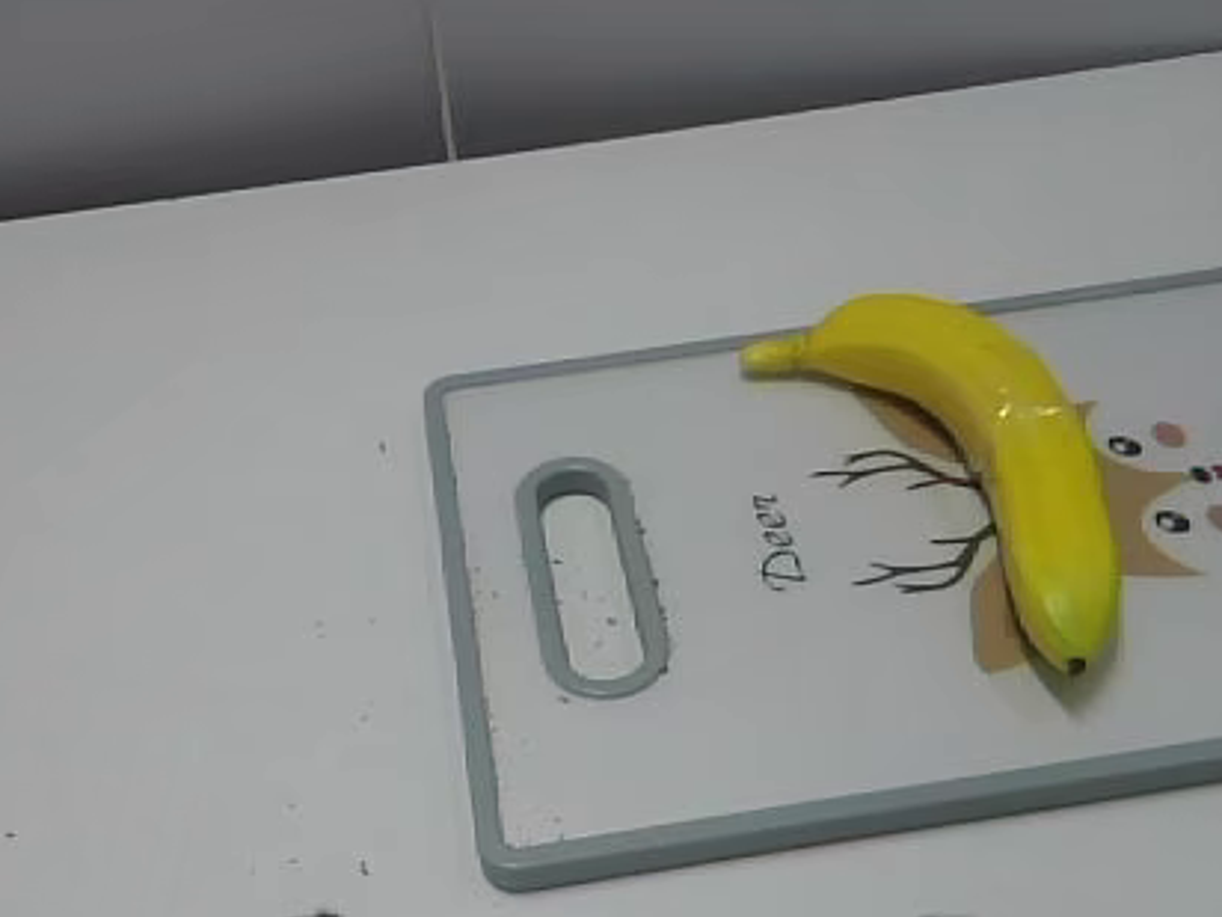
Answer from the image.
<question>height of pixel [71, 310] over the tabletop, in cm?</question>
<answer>0.0</answer>
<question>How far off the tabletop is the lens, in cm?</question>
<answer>35.7</answer>
